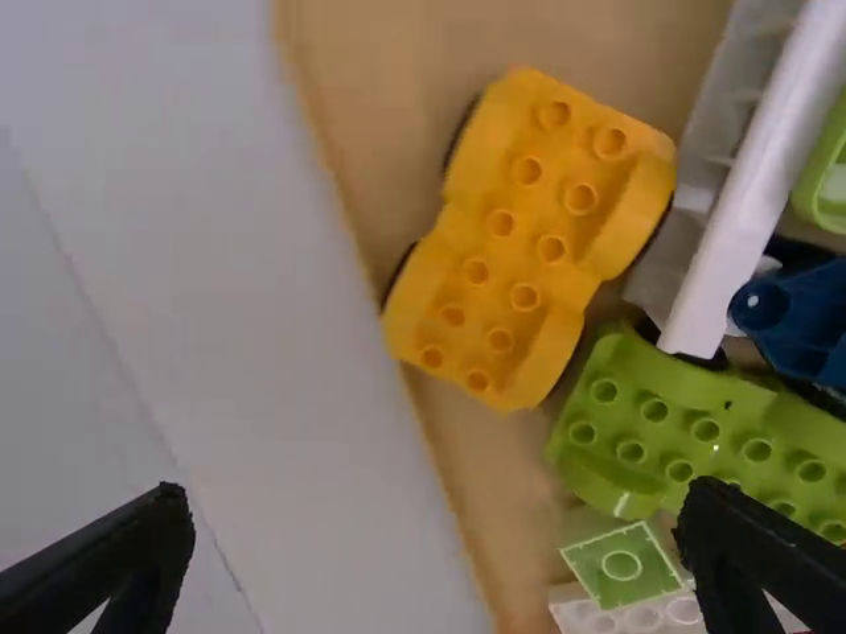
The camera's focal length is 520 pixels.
(1) Would the gripper still be short of the green block seen at <699, 443> after advancing 10 centimeters in the direction it points? True or false?
Solution: False
(2) Is the green block seen at <699, 443> rightward of where the gripper currently is? True or false?
Solution: True
